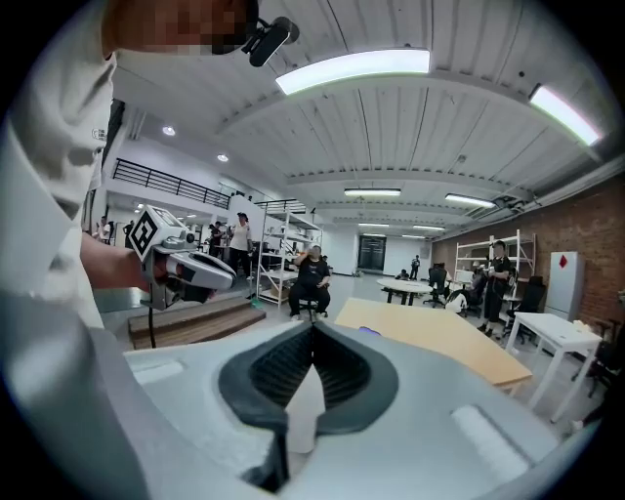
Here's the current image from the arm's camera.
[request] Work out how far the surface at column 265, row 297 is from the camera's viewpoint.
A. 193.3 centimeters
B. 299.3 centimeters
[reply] B. 299.3 centimeters
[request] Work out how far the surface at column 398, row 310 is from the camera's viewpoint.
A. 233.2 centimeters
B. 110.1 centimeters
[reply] B. 110.1 centimeters
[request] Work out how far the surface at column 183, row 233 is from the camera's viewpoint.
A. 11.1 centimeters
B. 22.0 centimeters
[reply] B. 22.0 centimeters
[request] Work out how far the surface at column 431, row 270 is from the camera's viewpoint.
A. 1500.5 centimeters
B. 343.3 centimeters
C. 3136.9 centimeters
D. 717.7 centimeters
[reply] B. 343.3 centimeters
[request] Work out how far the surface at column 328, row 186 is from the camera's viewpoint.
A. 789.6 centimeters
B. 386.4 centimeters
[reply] B. 386.4 centimeters
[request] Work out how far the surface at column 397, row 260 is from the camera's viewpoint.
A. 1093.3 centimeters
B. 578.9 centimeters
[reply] B. 578.9 centimeters
